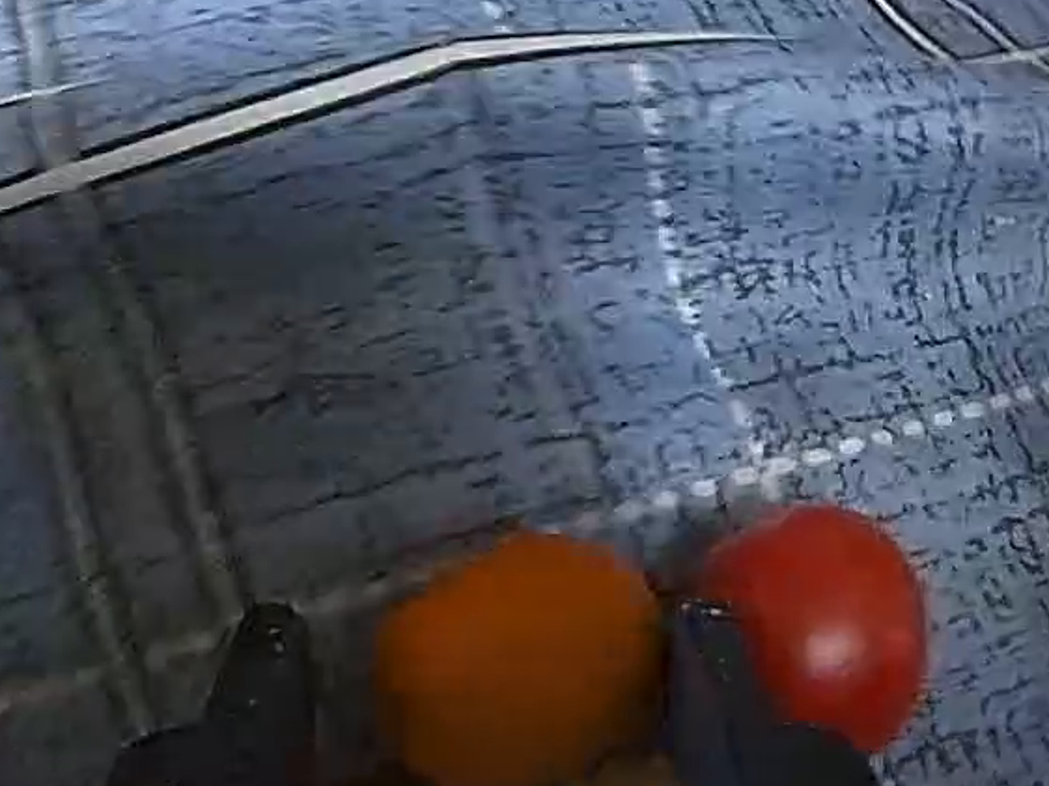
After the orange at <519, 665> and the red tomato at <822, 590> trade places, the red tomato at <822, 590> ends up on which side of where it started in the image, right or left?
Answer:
left
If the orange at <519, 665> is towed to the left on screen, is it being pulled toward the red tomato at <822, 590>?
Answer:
no
